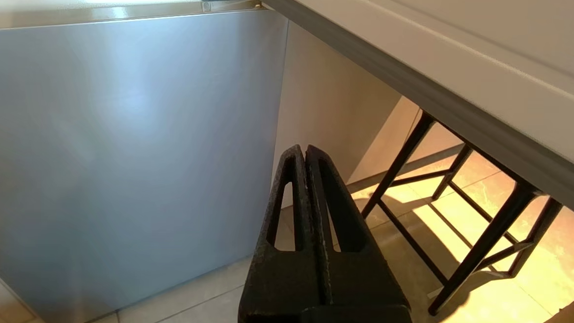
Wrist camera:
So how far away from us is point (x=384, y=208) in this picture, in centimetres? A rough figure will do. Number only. 117
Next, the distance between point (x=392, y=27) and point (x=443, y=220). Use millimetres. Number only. 1221
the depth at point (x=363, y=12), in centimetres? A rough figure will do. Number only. 34
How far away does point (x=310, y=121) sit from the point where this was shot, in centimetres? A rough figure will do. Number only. 93
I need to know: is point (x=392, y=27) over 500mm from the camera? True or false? False
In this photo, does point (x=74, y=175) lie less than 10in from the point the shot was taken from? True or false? False
